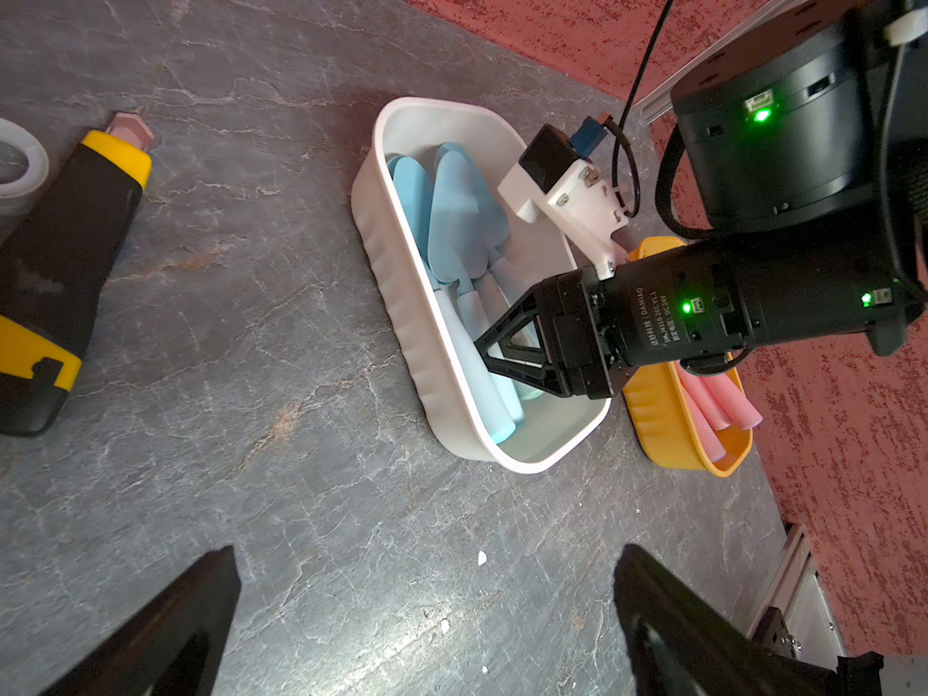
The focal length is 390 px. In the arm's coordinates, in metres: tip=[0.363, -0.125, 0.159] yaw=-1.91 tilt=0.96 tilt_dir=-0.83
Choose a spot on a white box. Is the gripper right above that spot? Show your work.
White box: at (414, 314)
Going straight down, the gripper lands at: (269, 525)
Gap right in the image ≈ 0.063 m
Gap up in the image ≈ 0.116 m
Image right, in the arm's axes = (cos(yaw), sin(yaw)) = (cos(-1.91), sin(-1.91)) = (-0.333, -0.943)
Image up, in the arm's axes = (-sin(yaw), cos(yaw)) = (0.943, -0.333)
Move = gap right × image right + gap up × image up = 0.063 × (-0.333, -0.943) + 0.116 × (0.943, -0.333) = (0.088, -0.098) m
New position = tip + move = (0.363, -0.125) + (0.088, -0.098) = (0.451, -0.223) m
Length of the move = √(0.088² + (-0.098)²) = 0.132 m
Lined up (within 0.02 m)? 0.132 ≥ 0.02, so no
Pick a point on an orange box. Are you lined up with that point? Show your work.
Orange box: at (660, 421)
Going straight down, the gripper lands at: (269, 525)
Gap right in the image ≈ 0.370 m
Gap up in the image ≈ 0.081 m
Image right, in the arm's axes = (cos(yaw), sin(yaw)) = (cos(-1.91), sin(-1.91)) = (-0.333, -0.943)
Image up, in the arm's axes = (-sin(yaw), cos(yaw)) = (0.943, -0.333)
Move = gap right × image right + gap up × image up = 0.370 × (-0.333, -0.943) + 0.081 × (0.943, -0.333) = (-0.047, -0.376) m
New position = tip + move = (0.363, -0.125) + (-0.047, -0.376) = (0.316, -0.501) m
Length of the move = √((-0.047)² + (-0.376)²) = 0.379 m
Lined up (within 0.02 m)? 0.379 ≥ 0.02, so no
